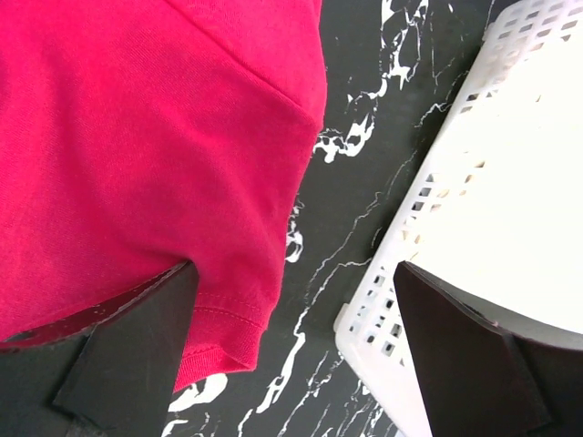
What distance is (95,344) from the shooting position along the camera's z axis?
7.6 centimetres

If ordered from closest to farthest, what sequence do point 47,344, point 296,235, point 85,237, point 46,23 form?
point 47,344, point 46,23, point 85,237, point 296,235

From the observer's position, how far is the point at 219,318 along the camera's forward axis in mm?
151

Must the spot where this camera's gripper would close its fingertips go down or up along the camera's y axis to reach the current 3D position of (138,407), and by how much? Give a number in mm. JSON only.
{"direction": "down", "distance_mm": 31}

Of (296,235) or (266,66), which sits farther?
(296,235)

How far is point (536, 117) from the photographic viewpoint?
25.4cm

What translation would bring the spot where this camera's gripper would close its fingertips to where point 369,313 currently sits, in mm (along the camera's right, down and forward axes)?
(45, 34, 59)

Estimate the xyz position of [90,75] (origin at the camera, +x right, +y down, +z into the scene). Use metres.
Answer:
(-0.063, -0.045, 0.108)

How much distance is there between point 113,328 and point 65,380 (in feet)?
0.058

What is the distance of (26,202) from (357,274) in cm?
18.1

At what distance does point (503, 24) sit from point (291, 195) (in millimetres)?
215

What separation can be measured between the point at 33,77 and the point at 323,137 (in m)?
0.123

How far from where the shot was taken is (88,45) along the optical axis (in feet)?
0.346

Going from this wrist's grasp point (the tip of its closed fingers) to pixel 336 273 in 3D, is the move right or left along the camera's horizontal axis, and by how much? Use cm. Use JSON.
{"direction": "right", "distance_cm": 2.7}

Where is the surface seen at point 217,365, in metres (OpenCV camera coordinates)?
(-0.034, 0.062, 0.154)

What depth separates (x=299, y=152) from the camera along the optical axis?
149 mm

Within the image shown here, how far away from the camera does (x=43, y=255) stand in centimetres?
11.5

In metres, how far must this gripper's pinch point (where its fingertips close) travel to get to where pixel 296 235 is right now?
0.043

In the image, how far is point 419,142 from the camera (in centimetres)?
24.4

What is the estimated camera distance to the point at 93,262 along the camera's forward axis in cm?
12.5

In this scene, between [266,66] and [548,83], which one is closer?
[266,66]

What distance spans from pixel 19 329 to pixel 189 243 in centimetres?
6.1

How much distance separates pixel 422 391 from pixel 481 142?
18.2cm

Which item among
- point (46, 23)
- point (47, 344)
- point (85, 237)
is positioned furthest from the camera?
point (85, 237)

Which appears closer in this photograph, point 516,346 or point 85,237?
point 516,346

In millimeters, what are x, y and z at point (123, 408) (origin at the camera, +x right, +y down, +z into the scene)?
(-43, 47, 89)

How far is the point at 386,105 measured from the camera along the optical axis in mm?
211
